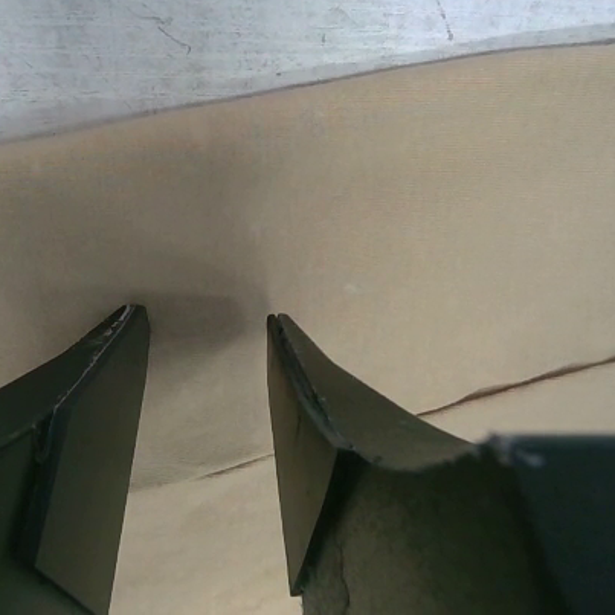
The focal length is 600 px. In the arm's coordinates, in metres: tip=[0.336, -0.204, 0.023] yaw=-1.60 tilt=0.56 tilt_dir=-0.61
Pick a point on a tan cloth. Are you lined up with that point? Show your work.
Tan cloth: pixel (469, 225)
Spot straight below the gripper: (193, 305)
Error right in the picture ≈ 0.084 m
Error up in the picture ≈ 0.013 m
Picture right, in the arm's axes = (cos(yaw), sin(yaw)) = (cos(-1.60), sin(-1.60)) = (-0.029, -1.000)
Picture up, in the arm's axes = (-sin(yaw), cos(yaw)) = (1.000, -0.029)
Move = error right × picture right + error up × picture up = 0.084 × (-0.029, -1.000) + 0.013 × (1.000, -0.029) = (0.011, -0.084) m
Goal = tip + move = (0.336, -0.204) + (0.011, -0.084) = (0.347, -0.288) m
Length of the move = √(0.011² + (-0.084)²) = 0.085 m
Lined up (within 0.02 m)? 0.085 ≥ 0.02, so no
